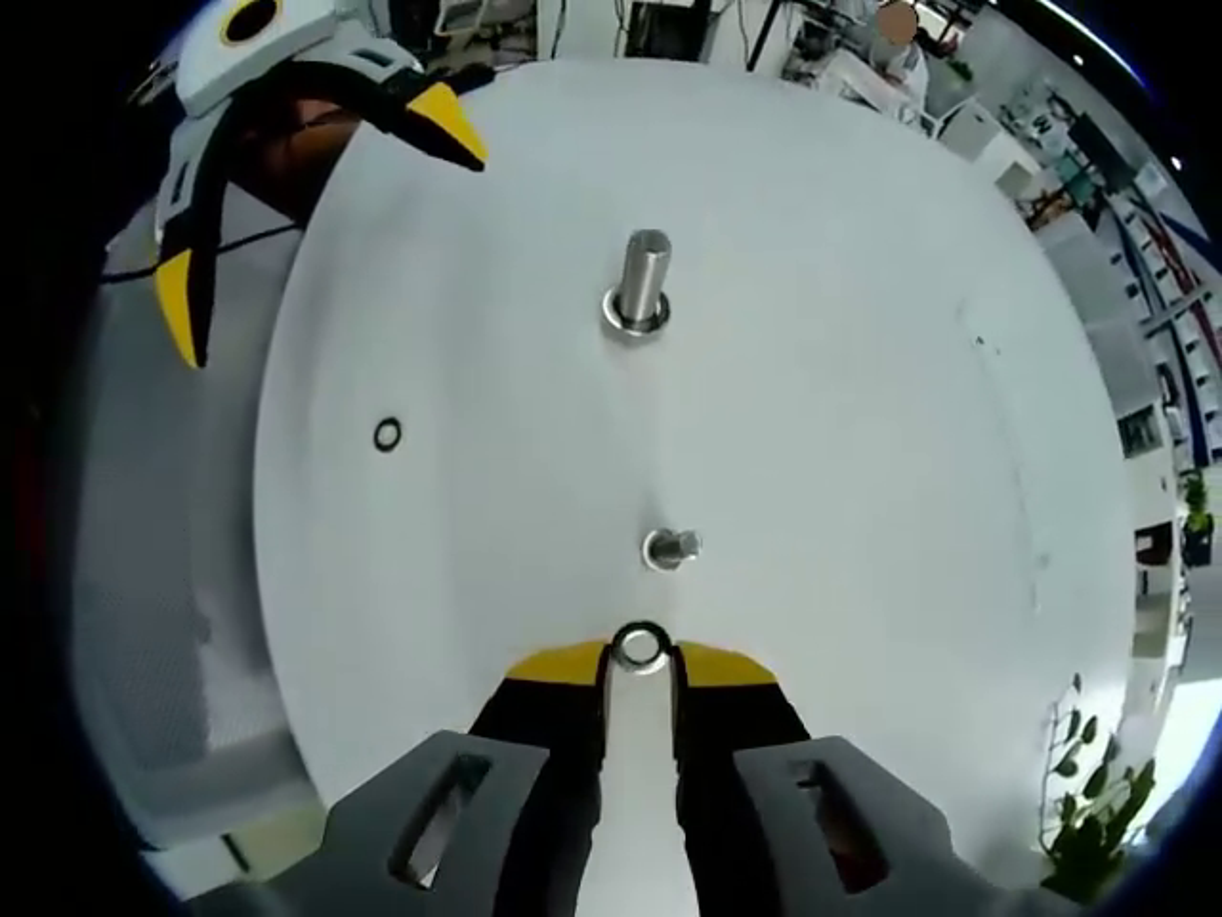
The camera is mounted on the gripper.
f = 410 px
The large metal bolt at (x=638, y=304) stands 66 mm high.
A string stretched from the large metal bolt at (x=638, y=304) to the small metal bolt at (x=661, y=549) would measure 116 mm.
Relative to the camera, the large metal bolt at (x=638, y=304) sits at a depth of 184 mm.
